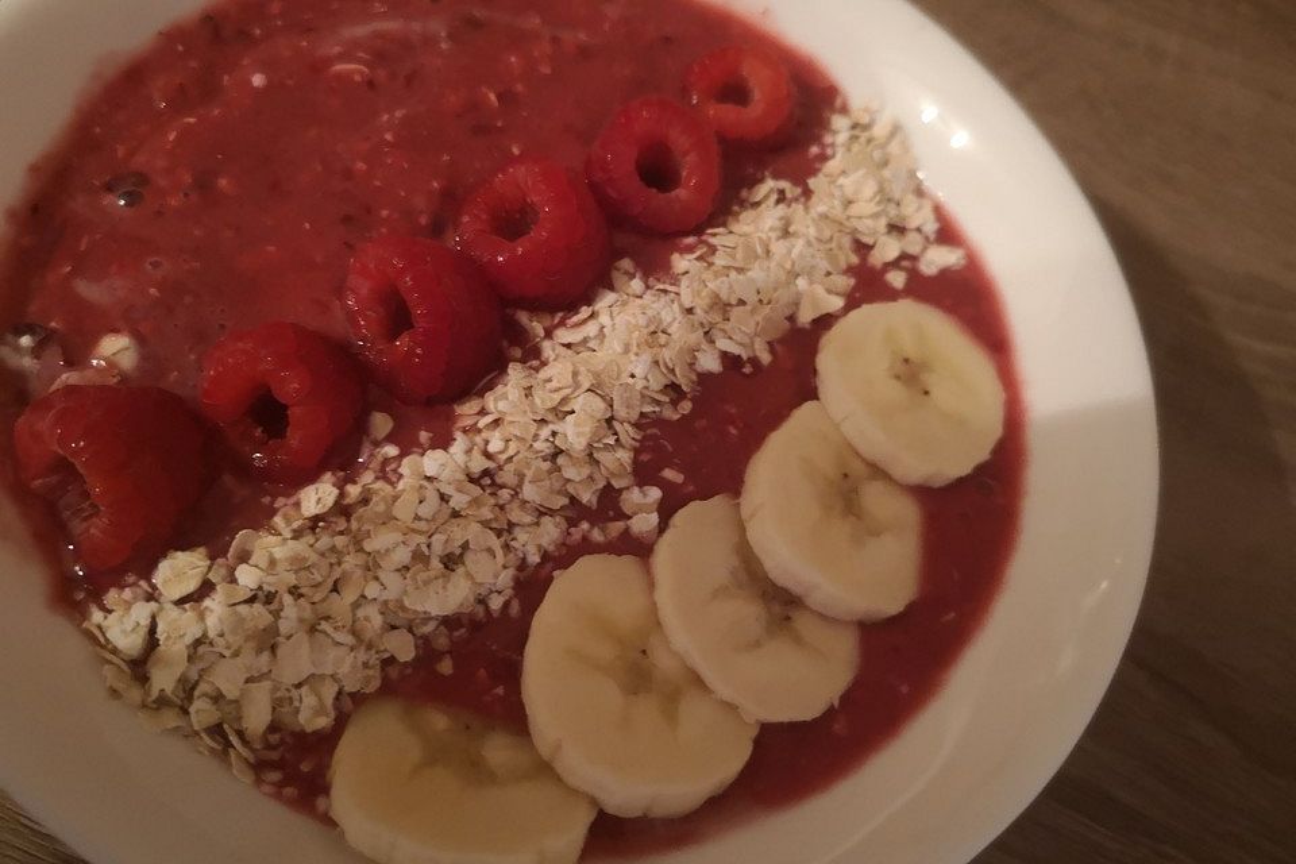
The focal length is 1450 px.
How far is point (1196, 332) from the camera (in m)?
0.225
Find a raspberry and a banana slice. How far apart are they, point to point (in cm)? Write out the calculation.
Raspberry: at (114, 466), depth ≈ 17.5 cm
Banana slice: at (623, 698), depth ≈ 17.4 cm
Offset across the image ≈ 6.7 cm
Depth offset = 17.5 − 17.4 = 0.1 cm
Total distance = √(offset across the image² + depth offset²) = √(6.7² + 0.1²) = 6.7 cm
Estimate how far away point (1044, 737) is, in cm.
17.5
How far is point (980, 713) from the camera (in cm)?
18.2
